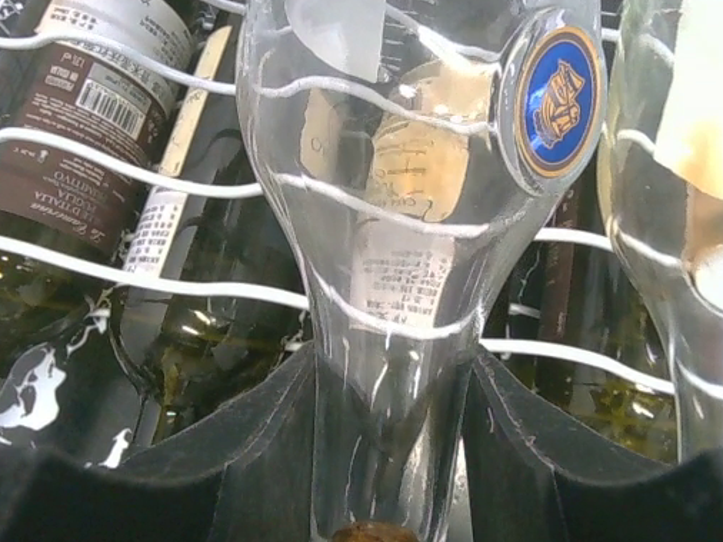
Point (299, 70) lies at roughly 11 cm from the camera.
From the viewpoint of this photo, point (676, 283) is 15 cm away.
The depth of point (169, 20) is 28 cm.
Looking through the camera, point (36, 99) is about 25 cm away.
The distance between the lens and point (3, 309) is 24 cm.
